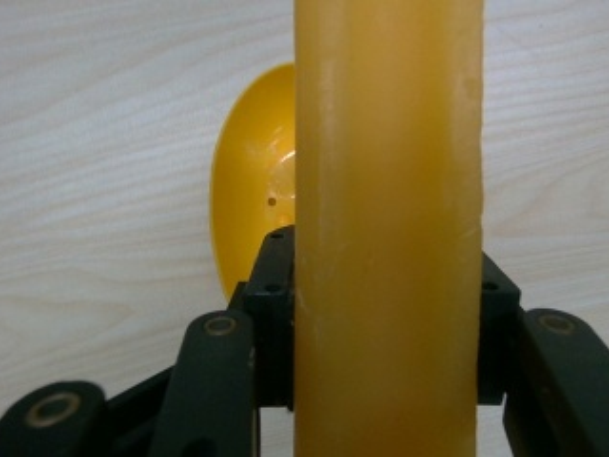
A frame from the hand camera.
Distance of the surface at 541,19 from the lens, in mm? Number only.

214

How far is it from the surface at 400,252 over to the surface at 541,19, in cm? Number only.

22.1

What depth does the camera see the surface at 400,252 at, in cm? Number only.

6.4

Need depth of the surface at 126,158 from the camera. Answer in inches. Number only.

8.5

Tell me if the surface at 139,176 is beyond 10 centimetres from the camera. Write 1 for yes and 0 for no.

1

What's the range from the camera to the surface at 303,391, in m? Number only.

0.073

